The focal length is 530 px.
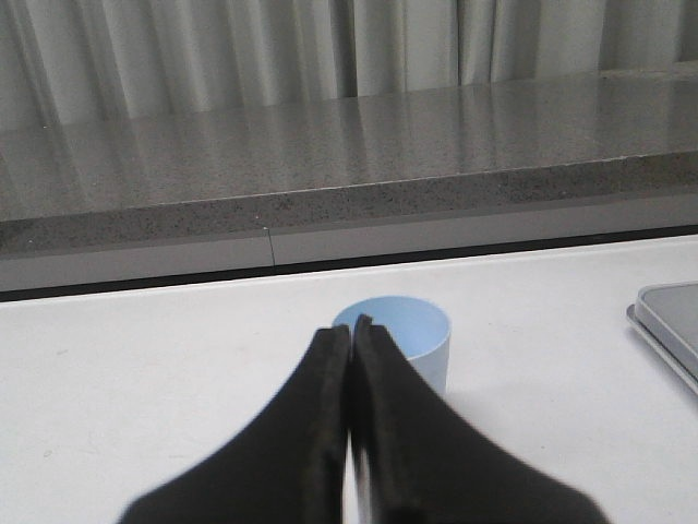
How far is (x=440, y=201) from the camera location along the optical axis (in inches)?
22.01

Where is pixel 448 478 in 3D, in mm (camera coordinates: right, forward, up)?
(12, 64, -28)

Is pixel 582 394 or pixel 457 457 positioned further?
pixel 582 394

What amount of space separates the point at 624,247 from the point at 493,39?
67.4cm

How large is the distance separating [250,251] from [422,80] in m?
0.690

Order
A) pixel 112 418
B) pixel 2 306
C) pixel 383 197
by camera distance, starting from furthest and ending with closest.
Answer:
pixel 2 306 > pixel 383 197 > pixel 112 418

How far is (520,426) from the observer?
0.358 metres

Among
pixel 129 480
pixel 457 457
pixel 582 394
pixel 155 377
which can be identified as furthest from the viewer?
pixel 155 377

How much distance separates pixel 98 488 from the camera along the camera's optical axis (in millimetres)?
346

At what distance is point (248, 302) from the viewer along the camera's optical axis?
1.791ft

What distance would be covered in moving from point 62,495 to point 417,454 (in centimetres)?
36.0

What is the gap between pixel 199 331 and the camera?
19.89 inches

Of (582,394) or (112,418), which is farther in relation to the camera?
(112,418)

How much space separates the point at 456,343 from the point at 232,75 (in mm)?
889

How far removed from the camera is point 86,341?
1.676ft

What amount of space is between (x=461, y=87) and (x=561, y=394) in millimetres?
824

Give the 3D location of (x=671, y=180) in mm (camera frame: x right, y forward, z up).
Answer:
(330, 554, 59)

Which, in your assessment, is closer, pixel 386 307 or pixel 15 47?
pixel 386 307

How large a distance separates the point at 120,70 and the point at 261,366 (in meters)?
0.875

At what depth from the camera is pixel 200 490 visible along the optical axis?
0.202 feet

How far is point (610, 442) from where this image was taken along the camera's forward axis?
0.337m

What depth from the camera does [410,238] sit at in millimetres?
591

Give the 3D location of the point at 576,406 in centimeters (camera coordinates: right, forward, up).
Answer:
(15.5, 36.9, -11.5)
